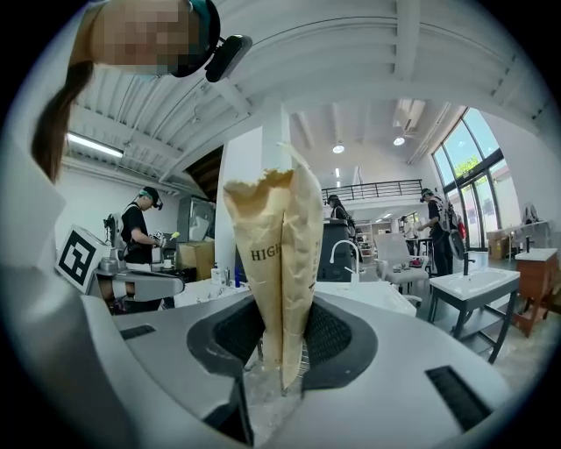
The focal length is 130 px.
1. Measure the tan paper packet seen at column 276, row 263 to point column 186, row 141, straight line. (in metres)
About 2.90m.
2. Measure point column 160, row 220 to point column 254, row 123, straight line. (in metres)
About 3.48m.
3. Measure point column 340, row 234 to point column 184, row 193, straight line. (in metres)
About 3.81m.
